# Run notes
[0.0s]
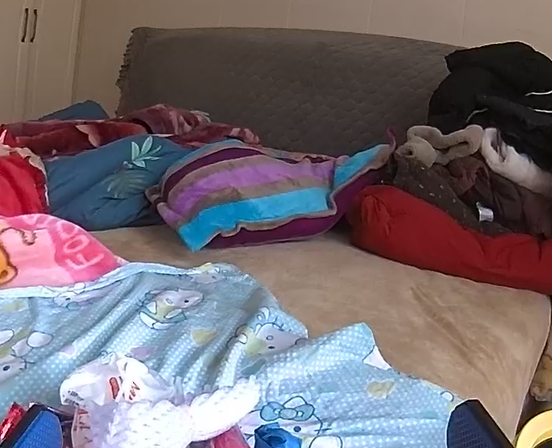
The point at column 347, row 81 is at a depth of 172.1 cm.
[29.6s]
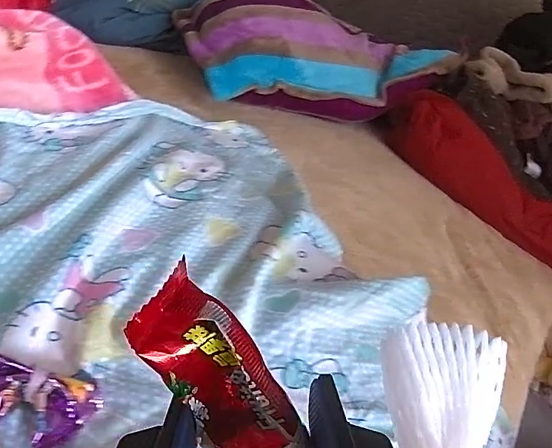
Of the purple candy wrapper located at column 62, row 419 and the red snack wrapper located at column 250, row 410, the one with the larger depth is the purple candy wrapper.
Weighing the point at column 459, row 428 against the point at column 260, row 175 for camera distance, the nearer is the point at column 459, row 428.
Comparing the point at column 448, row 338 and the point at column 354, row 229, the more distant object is the point at column 354, row 229.
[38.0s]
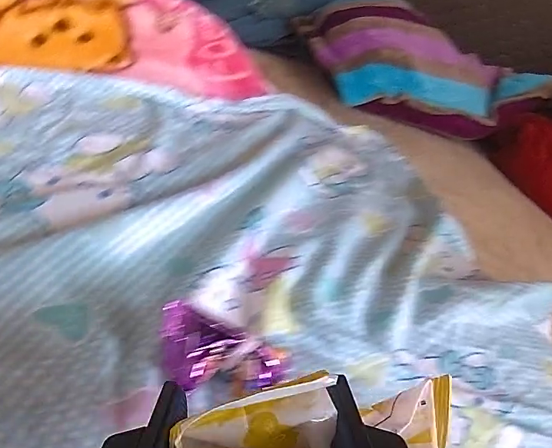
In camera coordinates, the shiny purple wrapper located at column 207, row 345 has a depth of 19.8 cm.
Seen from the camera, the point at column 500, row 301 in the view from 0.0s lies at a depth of 81.6 cm.
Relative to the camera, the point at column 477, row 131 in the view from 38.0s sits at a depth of 81.2 cm.
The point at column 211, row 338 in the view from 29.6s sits 10.4 cm from the camera.
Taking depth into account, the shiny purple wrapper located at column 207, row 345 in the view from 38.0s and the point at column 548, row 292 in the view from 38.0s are 32.5 cm apart.
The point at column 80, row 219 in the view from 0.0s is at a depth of 89.8 cm.
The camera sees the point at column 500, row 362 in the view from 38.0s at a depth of 32.7 cm.
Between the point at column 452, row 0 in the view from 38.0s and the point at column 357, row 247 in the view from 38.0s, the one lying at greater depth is the point at column 452, row 0 in the view from 38.0s.
